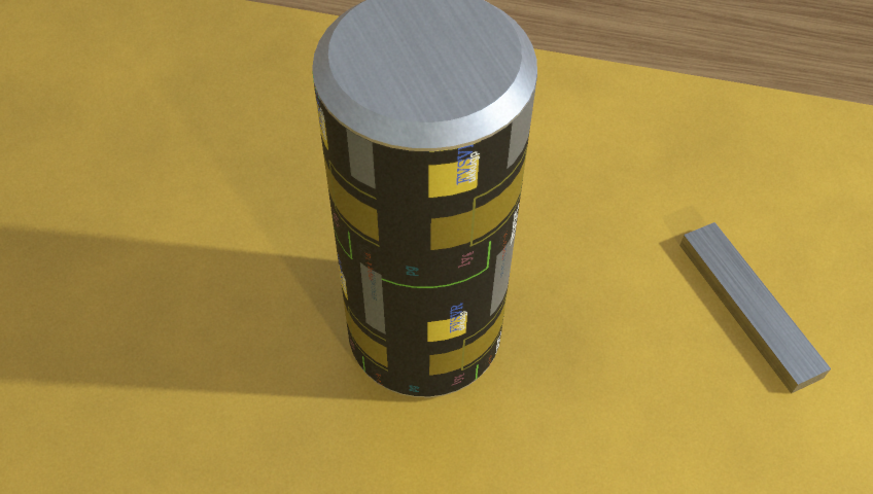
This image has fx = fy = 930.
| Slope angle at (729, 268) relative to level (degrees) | 0 degrees |
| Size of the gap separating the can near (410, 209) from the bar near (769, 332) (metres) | 0.08m |
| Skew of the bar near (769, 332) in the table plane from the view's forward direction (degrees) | 26 degrees |
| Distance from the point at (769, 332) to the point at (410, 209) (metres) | 0.16m |
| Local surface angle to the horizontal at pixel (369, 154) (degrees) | 90 degrees |
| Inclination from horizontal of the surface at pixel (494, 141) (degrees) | 90 degrees |
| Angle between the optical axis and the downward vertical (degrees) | 35 degrees |
